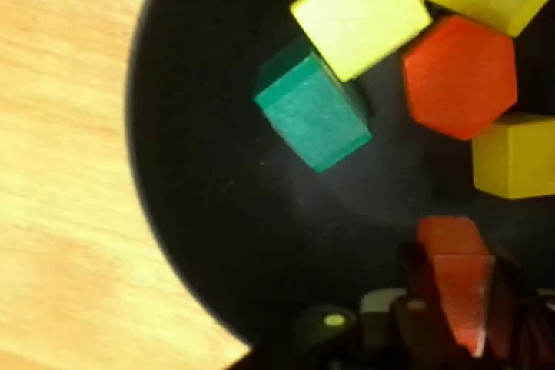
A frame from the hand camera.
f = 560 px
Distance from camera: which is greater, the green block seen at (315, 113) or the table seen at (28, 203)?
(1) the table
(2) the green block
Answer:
1
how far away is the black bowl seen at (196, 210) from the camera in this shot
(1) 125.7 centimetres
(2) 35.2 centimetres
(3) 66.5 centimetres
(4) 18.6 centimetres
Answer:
4
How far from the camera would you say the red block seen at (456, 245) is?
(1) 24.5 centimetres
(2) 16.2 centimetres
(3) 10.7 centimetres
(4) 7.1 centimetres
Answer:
2
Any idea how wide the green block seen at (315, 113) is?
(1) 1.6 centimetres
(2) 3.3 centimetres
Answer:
2
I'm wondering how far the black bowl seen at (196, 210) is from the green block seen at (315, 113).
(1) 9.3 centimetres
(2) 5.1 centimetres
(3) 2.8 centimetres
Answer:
2
